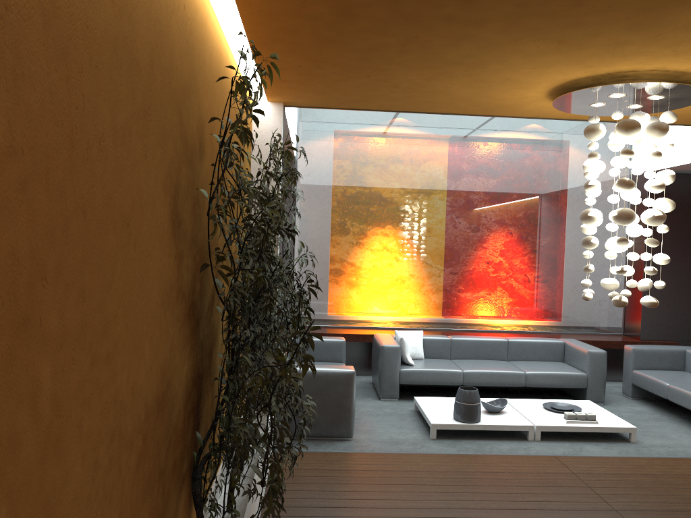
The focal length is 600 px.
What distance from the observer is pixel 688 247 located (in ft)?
27.9

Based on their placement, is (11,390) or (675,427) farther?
(675,427)

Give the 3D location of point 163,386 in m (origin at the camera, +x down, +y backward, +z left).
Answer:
(0.48, -2.24, 0.68)

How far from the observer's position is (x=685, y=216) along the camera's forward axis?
851 centimetres

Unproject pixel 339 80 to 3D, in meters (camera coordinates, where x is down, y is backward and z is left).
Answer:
(-1.27, -4.27, 0.05)

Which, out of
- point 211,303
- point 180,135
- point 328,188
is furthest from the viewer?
point 328,188

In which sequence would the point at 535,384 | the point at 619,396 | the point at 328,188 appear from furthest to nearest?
the point at 328,188
the point at 619,396
the point at 535,384

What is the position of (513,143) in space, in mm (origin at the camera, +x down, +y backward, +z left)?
(-1707, -8828, -2484)

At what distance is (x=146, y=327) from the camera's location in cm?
199

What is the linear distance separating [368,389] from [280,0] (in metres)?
5.55

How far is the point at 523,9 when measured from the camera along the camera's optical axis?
288cm

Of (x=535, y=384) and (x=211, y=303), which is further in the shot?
(x=535, y=384)

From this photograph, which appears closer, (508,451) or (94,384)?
(94,384)

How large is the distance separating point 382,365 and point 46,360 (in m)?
5.99

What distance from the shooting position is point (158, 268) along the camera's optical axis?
211 cm

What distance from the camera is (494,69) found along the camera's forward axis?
12.7 ft

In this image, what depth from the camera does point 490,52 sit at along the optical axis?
355 cm

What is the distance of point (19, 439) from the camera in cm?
113

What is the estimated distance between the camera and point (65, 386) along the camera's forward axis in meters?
1.33

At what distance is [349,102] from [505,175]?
454 centimetres

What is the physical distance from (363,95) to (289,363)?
294cm

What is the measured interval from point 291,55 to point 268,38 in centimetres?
32

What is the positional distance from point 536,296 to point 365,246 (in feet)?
8.72
